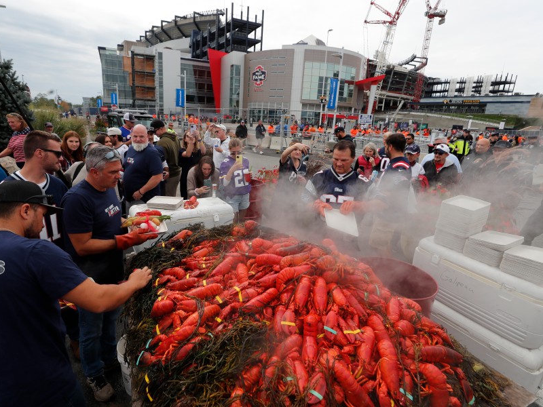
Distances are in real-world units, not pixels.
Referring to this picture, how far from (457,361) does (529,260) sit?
123cm

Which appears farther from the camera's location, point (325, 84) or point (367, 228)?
point (325, 84)

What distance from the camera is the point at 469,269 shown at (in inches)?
116

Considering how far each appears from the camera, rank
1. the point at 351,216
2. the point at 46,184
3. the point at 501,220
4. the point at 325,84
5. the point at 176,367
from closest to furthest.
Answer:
the point at 176,367
the point at 46,184
the point at 351,216
the point at 501,220
the point at 325,84

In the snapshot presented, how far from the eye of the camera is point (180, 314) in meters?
2.18

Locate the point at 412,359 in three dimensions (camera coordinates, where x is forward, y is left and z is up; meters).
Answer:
(1.94, -0.96, -1.07)

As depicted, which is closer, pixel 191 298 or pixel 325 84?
pixel 191 298

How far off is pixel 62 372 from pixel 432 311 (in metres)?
3.50

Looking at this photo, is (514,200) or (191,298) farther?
(514,200)

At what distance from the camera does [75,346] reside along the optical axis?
3167 millimetres

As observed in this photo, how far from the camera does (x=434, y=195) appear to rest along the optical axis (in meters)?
5.60

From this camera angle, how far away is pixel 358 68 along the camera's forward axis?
158 ft

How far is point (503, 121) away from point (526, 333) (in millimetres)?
23420

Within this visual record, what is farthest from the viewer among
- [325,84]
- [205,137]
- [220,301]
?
[325,84]

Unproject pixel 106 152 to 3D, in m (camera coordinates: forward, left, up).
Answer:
(2.54, 1.56, 0.48)

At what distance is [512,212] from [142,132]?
288 inches

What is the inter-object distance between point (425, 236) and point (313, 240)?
2796 millimetres

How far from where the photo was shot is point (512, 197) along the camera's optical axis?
18.9 feet

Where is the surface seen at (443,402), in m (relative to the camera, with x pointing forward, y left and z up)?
(1.77, -1.06, -1.23)

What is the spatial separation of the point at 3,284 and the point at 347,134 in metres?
9.65

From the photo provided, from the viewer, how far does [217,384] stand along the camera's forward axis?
1.75 m

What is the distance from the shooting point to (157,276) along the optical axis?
2.71 m

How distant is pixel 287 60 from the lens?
145ft
